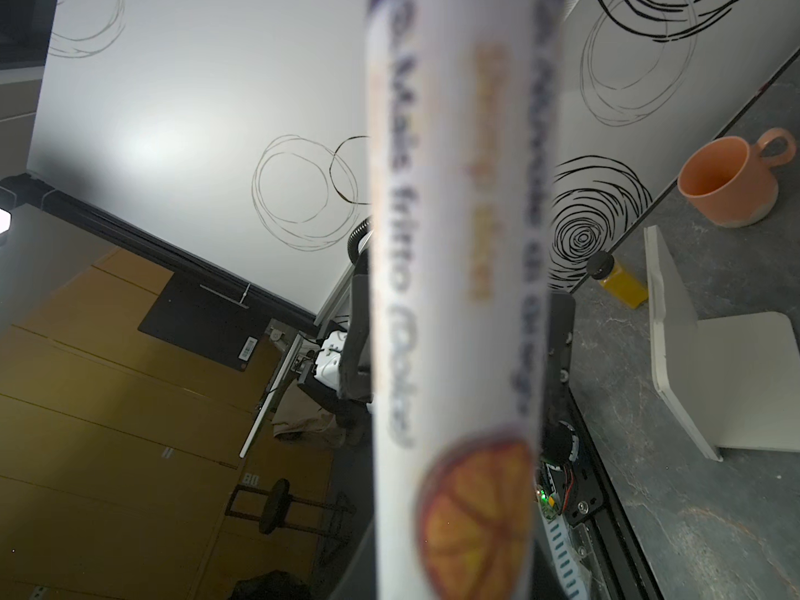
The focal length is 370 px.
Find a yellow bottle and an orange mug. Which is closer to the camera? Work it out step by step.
Yellow bottle: pixel (622, 285), depth ≈ 58.2 cm
Orange mug: pixel (740, 204), depth ≈ 48.8 cm
Comparison: 48.8 < 58.2
Closer to the camera: orange mug
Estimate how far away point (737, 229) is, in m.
0.532
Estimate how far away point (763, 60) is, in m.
0.642
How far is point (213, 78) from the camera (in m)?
0.593
